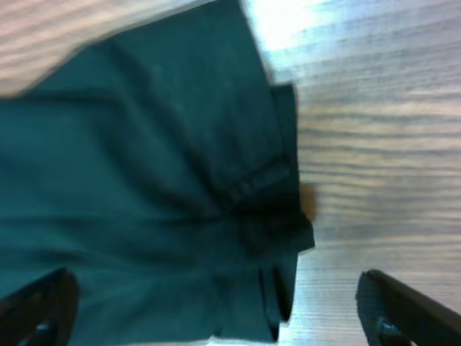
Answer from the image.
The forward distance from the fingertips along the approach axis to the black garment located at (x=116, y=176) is 10.2 cm.
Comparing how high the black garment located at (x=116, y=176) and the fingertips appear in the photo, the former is higher.
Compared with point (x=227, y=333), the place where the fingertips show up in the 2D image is higher.
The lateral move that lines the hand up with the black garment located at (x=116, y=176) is 6.3 cm left.
